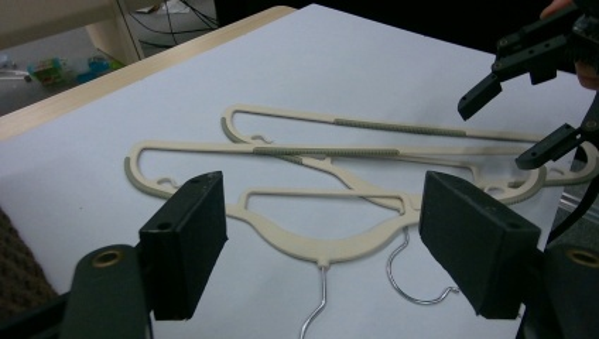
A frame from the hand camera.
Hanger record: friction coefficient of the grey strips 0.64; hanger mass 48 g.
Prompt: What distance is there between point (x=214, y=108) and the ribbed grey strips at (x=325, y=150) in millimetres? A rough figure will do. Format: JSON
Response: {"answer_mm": 159}

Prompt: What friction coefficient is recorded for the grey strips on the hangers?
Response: 0.64

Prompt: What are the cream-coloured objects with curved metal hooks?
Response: They are clothes hangers.

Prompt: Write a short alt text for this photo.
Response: Two cream clothes hangers lie on a white table, with black gripper parts in view.

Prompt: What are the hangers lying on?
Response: A white tabletop

